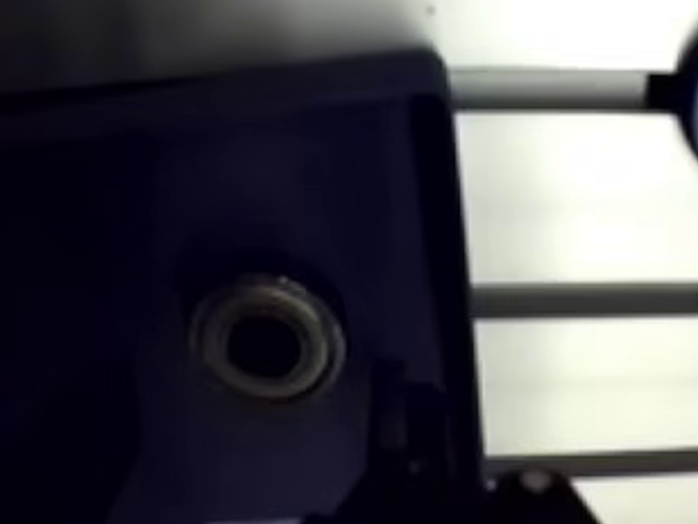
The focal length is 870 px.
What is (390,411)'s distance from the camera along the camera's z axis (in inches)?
6.09

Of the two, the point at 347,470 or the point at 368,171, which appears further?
the point at 347,470

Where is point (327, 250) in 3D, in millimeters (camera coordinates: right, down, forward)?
(-5, -2, 186)

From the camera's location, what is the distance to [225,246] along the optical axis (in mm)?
186

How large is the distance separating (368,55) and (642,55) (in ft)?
0.186

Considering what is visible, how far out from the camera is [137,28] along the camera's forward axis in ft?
0.571

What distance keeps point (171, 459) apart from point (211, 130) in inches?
3.44

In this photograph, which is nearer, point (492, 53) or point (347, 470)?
point (492, 53)

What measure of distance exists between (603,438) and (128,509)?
5.04 inches

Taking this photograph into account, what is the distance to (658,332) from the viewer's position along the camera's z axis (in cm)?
19.9

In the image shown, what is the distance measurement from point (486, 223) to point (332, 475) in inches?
2.98

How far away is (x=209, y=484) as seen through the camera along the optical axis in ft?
0.715

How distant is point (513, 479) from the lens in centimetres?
12.4

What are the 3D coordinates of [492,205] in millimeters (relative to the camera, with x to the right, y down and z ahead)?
(31, -12, 188)

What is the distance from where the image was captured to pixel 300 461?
21.3 centimetres

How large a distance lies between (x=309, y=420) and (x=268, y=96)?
0.084 m

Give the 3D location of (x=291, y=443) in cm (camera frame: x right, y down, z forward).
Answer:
(-1.4, 4.4, 21.0)

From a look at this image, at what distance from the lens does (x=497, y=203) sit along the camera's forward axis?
18.8 centimetres

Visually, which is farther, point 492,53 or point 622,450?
point 622,450

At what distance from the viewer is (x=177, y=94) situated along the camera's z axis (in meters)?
0.169

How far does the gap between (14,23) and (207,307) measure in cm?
7.6
